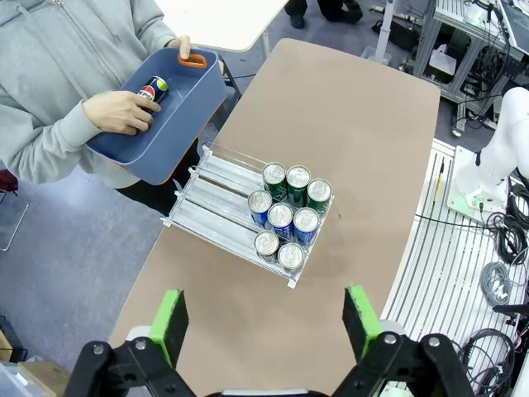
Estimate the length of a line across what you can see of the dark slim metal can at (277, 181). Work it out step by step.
True span ≈ 4.5 cm
Edge pixels: (263, 182), (285, 181)
Apparent span = sqrt((285 - 263)^2 + (182 - 181)^2) = 22 px
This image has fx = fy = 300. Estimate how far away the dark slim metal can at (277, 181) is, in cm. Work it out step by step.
Distance = focal length * true span / apparent span = 300 * 4.5 / 22 = 61.4 cm
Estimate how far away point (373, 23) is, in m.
2.240
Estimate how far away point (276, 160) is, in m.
0.802
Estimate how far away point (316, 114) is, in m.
0.843
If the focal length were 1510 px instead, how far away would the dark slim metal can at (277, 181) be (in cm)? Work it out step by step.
Distance = focal length * true span / apparent span = 1510 * 4.5 / 22 = 308.9 cm
